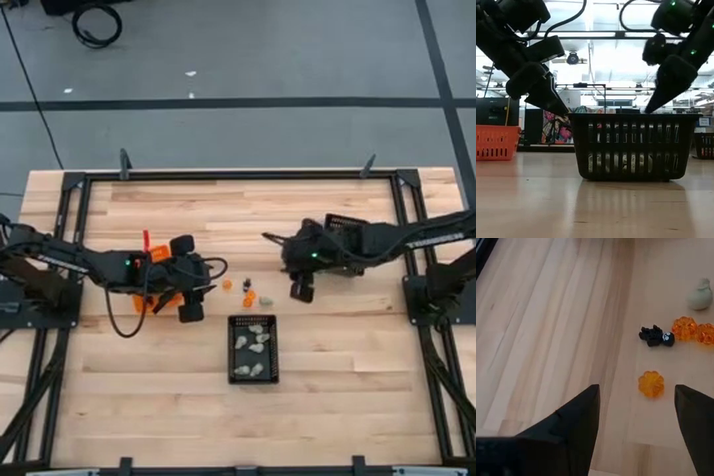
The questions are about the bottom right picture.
Let's figure out how wide the small orange pumpkin-shaped bead near 651,383 is.
(A) 2.2 centimeters (B) 1.0 centimeters
Answer: A
How far from the camera would you say the tiny black spider-like toy near 656,337 is?
(A) 9.2 centimeters (B) 13.7 centimeters (C) 30.7 centimeters (D) 20.6 centimeters
Answer: D
